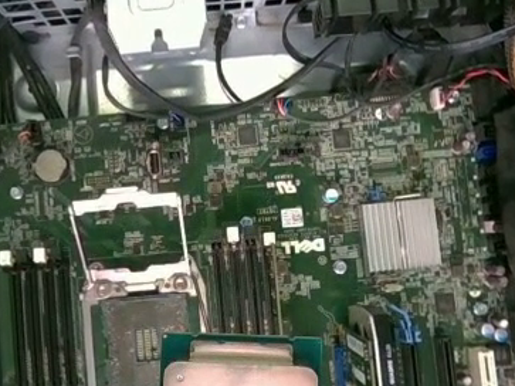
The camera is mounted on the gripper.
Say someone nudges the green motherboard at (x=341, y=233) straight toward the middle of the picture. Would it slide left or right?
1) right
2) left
2) left
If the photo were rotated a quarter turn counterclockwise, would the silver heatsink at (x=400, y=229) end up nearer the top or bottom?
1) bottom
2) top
2) top
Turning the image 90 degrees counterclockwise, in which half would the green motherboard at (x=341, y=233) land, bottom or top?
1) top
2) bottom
1) top
